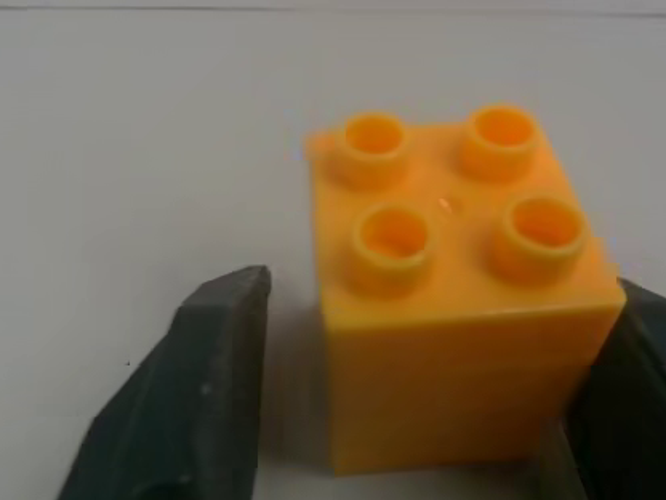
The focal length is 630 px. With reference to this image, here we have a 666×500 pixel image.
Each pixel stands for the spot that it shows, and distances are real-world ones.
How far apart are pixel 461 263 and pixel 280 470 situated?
0.135ft

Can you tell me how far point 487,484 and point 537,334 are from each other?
1.17 inches

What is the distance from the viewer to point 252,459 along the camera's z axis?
0.280 feet

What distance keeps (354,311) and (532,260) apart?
1.9 centimetres

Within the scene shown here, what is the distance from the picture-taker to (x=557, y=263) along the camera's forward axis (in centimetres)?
6.6

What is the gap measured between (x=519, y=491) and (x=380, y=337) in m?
0.037

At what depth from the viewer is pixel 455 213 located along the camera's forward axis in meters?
0.078

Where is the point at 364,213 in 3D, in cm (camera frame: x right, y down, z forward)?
(0.4, -0.4, 7.3)

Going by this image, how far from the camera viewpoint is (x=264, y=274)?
0.099 m

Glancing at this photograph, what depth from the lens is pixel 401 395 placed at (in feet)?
0.245

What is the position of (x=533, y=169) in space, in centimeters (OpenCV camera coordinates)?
(2.6, -1.0, 8.1)

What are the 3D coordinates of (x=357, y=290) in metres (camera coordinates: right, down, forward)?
(0.003, 0.004, 0.069)

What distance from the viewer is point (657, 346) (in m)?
0.070

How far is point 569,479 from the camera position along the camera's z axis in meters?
0.086

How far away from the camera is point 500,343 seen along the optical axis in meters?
0.068

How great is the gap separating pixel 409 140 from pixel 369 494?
0.048 m

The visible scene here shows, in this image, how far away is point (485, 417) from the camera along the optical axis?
0.080 metres
